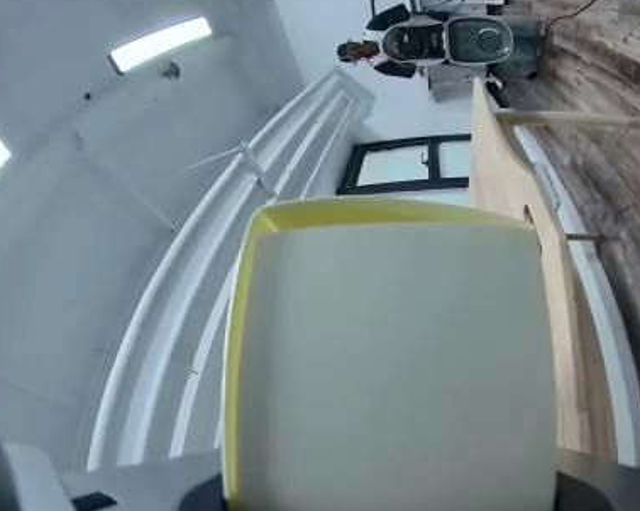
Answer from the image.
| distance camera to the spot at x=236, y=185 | 1.5 m |
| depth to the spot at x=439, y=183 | 2.0 m |
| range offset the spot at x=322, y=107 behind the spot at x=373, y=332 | 2.6 m |
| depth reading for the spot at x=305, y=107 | 2.4 m |
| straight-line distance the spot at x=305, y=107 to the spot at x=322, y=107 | 0.3 m |
